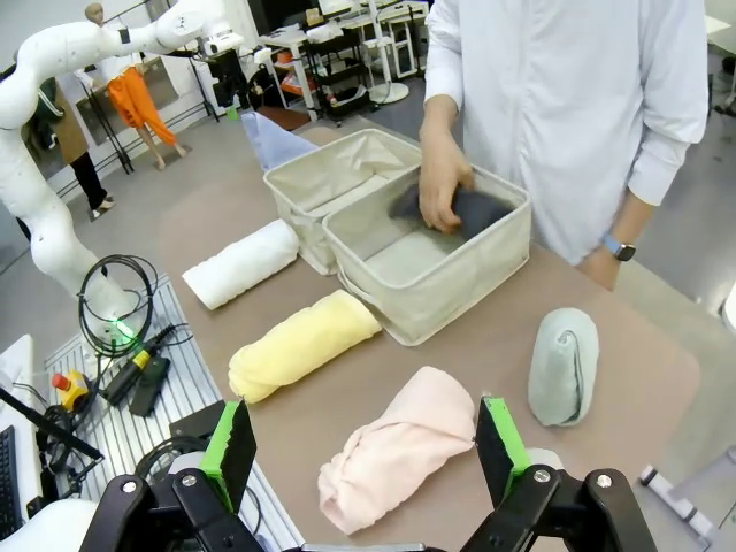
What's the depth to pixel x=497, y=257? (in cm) 61.2 centimetres.
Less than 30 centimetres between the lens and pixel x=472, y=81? Nope.
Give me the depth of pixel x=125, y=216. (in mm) 2968 millimetres.
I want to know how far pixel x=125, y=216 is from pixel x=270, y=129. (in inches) 105.3 inches.
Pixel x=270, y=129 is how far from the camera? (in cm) 94.5 centimetres.
